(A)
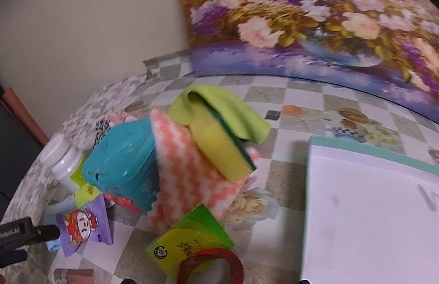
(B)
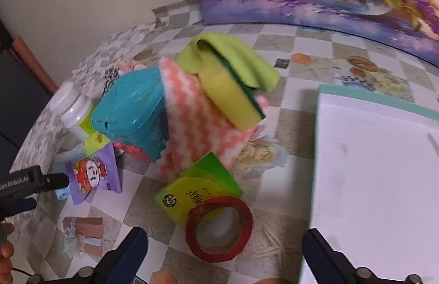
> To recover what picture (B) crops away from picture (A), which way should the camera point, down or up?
up
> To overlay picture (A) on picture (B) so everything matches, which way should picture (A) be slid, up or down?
up
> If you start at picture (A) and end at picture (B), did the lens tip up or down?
down
